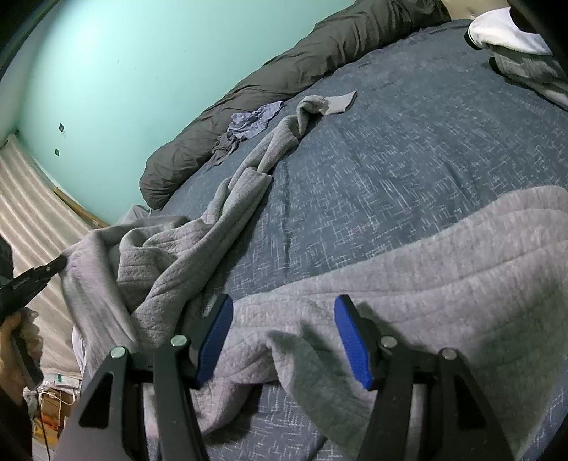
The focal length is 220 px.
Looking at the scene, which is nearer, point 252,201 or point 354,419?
point 354,419

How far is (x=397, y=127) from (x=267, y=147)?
0.25 metres

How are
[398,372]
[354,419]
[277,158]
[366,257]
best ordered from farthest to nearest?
[277,158] > [366,257] > [354,419] > [398,372]

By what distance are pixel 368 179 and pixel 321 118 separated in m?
0.28

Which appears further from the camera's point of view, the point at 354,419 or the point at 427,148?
the point at 427,148

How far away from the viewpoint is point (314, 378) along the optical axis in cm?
10.5

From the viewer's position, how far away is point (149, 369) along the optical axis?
61mm

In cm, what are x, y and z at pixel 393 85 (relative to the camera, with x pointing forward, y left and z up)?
(30.2, -21.3, 30.9)

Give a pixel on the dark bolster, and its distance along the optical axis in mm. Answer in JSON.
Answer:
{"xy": [284, 67], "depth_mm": 633}

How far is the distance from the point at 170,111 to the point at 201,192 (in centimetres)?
79.4

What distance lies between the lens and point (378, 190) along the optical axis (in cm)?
19.3

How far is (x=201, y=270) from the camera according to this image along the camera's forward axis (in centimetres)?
26.5

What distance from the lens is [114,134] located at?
1.00 meters

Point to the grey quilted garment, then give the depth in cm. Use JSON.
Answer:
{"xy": [408, 269], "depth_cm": 9.4}

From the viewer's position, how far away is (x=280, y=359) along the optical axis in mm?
116

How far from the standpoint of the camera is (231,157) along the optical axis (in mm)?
652

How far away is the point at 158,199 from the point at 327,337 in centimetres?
113.7

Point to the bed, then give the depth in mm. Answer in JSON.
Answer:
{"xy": [408, 149], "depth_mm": 194}

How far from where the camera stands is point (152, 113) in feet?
3.12

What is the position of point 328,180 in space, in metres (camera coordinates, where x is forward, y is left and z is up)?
(0.255, -0.055, 0.077)
